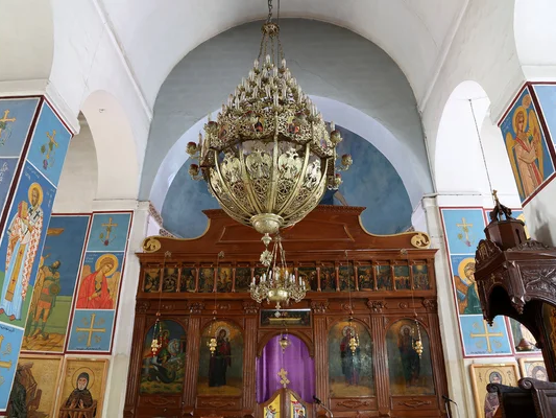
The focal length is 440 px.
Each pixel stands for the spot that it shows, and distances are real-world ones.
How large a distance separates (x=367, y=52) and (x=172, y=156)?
4.62 meters

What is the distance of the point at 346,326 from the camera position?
7473mm

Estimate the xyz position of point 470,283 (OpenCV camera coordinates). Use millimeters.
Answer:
(3191, 1234, 7297)

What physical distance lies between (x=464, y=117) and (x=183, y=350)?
20.3ft

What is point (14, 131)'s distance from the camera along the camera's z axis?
465 cm

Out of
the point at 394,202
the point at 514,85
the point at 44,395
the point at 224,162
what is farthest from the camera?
the point at 394,202

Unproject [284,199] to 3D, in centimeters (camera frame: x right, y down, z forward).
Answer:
(6, -9, 395)

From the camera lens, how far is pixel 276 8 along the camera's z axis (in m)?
9.24

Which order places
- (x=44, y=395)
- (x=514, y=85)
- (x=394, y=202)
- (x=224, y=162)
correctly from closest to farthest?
(x=224, y=162) → (x=514, y=85) → (x=44, y=395) → (x=394, y=202)

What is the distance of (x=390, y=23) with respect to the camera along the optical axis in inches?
331

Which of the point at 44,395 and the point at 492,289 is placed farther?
the point at 44,395

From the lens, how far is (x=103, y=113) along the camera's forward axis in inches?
290

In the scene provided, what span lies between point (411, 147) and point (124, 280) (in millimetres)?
5784

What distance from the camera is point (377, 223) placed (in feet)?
34.9

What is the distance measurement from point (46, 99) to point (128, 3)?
107 inches

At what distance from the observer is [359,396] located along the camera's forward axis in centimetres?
699

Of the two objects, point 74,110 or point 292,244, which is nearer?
point 74,110

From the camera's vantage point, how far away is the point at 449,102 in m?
7.21

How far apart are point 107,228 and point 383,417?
18.4 feet

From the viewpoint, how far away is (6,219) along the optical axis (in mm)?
4223

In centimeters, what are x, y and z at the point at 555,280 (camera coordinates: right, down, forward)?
(252, 65, 402)

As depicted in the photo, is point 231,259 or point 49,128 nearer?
point 49,128

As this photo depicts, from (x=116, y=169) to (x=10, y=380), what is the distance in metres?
4.55
